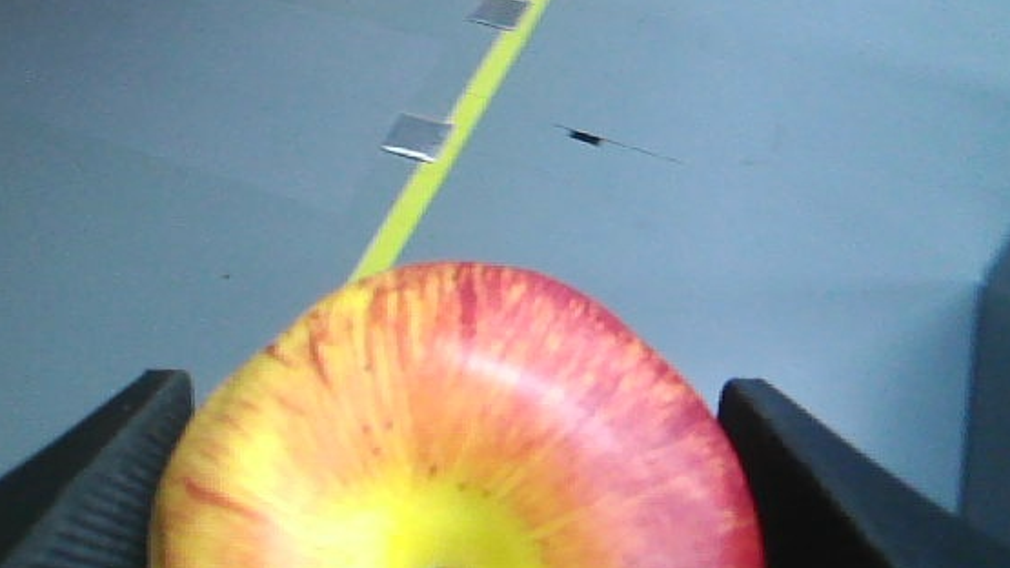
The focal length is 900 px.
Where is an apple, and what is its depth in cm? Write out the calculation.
Location: (455, 481)
Endpoints: (166, 471), (739, 471)
Span in pixels = 739 - 166 = 573 px
Physical span ≈ 6.7 cm
Distance = focal length × physical span / span in pixels = 900 × 6.7 / 573 = 10.5 cm
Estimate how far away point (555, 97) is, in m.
1.849
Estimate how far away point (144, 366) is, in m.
1.440
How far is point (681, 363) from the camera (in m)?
1.430
